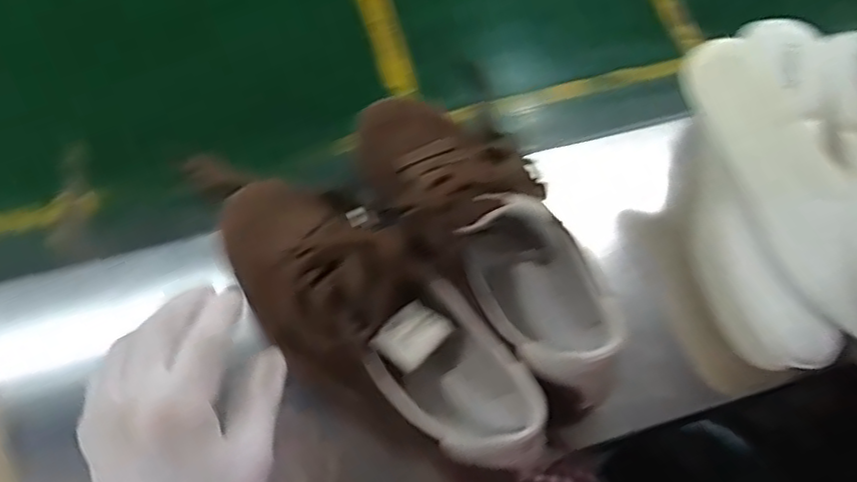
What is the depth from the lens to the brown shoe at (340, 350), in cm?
45.4
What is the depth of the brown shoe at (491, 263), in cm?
46.7
